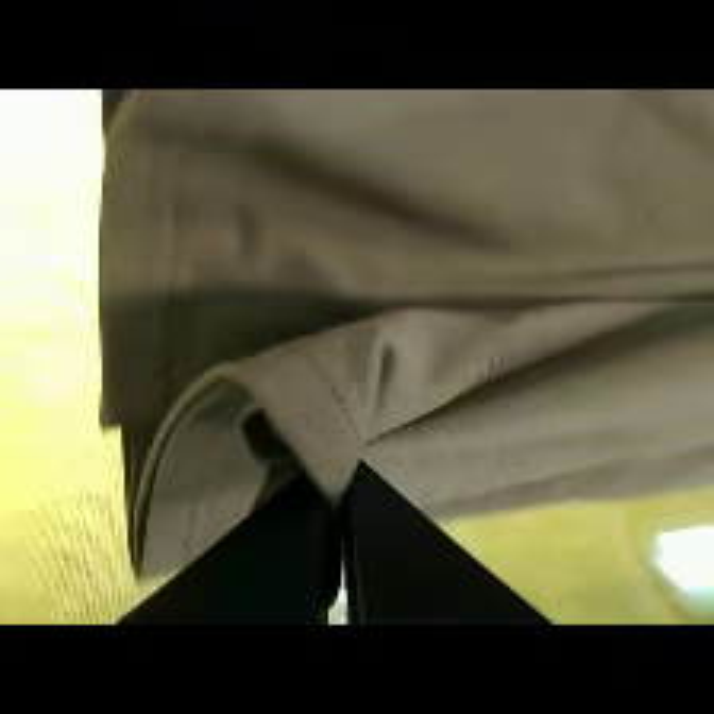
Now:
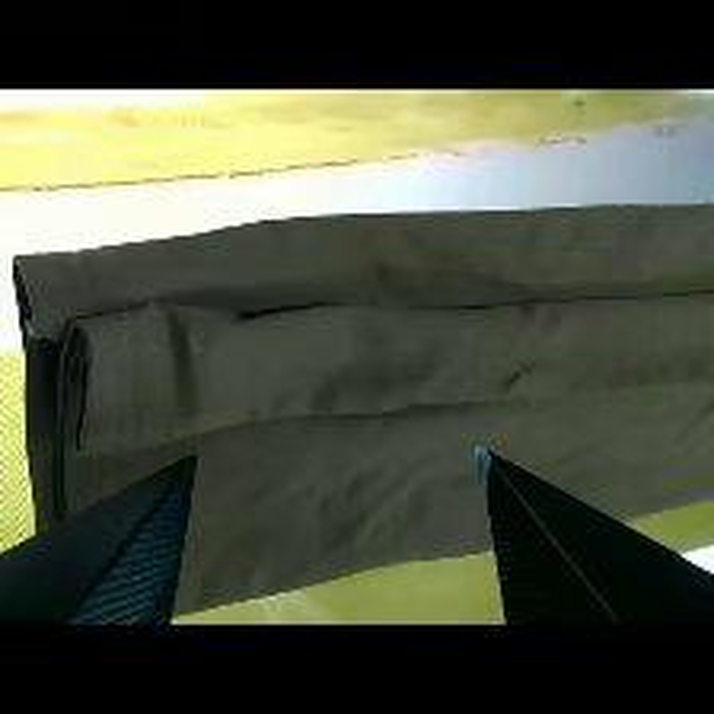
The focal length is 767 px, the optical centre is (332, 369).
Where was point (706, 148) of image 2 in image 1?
out of view
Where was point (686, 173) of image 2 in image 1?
out of view
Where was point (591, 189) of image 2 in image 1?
out of view
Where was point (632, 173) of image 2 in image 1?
out of view
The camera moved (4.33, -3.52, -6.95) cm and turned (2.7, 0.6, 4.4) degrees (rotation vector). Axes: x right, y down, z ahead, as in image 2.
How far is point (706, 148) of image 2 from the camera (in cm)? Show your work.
In image 1: out of view, so can't triangulate
Depth ≈ 36.5 cm
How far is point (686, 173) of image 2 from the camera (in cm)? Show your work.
In image 1: out of view, so can't triangulate
Depth ≈ 36.6 cm
